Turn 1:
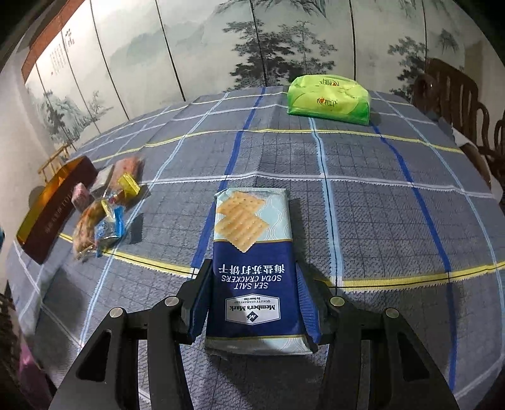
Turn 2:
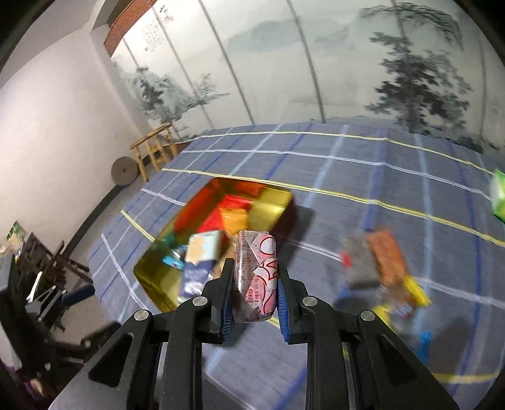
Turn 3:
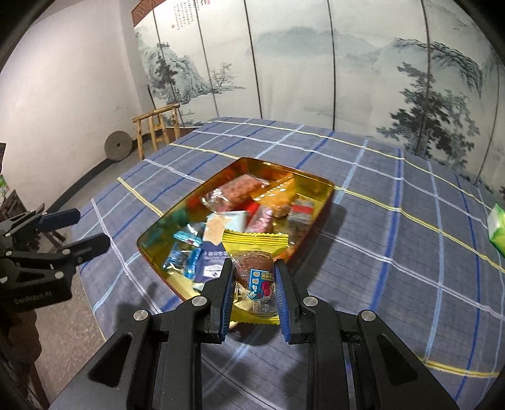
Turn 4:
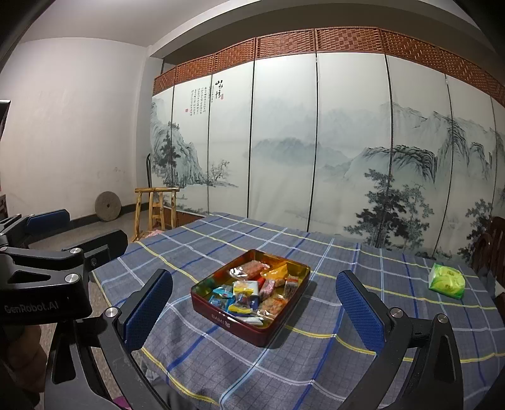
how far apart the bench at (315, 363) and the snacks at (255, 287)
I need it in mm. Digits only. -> 212
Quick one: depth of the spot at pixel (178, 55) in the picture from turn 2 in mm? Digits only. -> 1029
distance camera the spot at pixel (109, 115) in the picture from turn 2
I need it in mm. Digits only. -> 2119
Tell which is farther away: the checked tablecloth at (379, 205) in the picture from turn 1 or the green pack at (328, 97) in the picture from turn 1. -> green pack
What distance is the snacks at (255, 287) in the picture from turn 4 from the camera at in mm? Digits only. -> 404
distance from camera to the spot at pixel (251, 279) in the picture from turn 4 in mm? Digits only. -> 443
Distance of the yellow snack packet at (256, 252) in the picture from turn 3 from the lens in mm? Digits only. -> 113
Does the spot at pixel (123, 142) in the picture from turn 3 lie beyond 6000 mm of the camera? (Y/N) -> N
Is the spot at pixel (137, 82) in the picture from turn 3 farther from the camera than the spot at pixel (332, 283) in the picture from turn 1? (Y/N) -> Y
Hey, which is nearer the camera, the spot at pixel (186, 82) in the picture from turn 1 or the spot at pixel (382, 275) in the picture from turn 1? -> spot at pixel (382, 275) in the picture from turn 1
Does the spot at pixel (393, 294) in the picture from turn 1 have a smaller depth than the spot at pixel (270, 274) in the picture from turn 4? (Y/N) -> Y
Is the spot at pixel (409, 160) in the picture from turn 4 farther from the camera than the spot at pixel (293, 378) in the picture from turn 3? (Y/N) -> Y
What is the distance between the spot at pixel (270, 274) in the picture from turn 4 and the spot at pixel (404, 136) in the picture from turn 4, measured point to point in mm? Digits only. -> 1123
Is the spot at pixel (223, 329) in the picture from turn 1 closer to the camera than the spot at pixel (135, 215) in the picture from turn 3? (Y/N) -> Y
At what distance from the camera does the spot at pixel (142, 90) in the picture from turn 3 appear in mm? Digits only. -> 2224
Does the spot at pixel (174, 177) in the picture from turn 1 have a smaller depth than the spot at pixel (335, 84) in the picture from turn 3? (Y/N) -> Y
